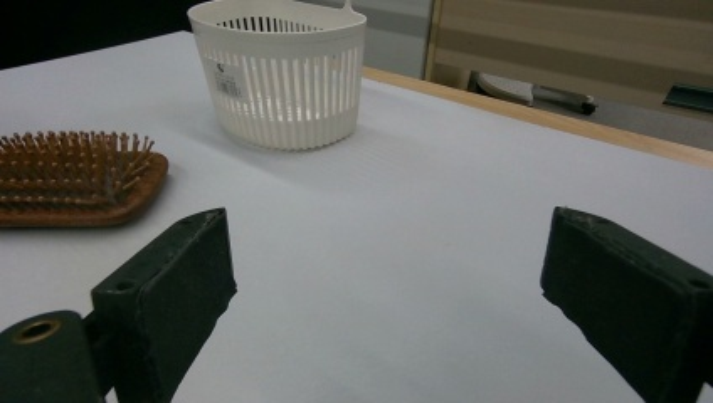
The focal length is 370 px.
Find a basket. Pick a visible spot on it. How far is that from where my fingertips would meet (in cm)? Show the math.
Where the fingertips would meet: at (384, 222), depth ≈ 11.2 cm
Basket: at (281, 46), depth ≈ 26.2 cm
Ahead = object depth - fingertip depth = 26.2 - 11.2 = 15.0 cm
Right of the fingertips ≈ -6.2 cm
Down from the fingertips ≈ -11.8 cm
Distance = sqrt(ahead^2 + right^2 + down^2) = sqrt(15.0^2 + (-6.2)^2 + (-11.8)^2) = 20.1 cm
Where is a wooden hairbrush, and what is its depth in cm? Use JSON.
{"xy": [79, 177], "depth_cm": 23.3}
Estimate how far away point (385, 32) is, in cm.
148.2
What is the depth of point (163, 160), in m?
0.279
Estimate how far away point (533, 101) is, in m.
1.846
